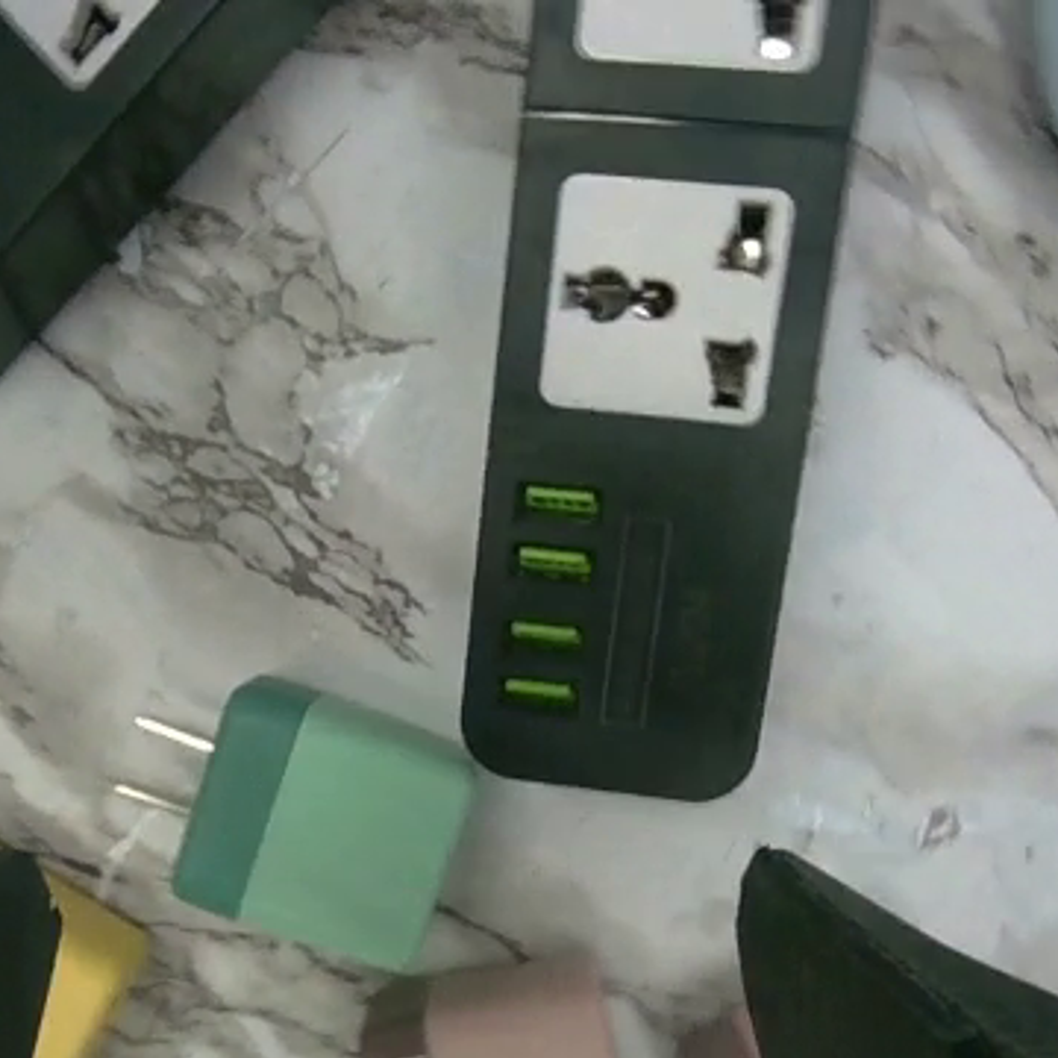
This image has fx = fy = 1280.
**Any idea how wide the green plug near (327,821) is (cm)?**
4.4 cm

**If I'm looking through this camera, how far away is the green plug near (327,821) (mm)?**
220 mm

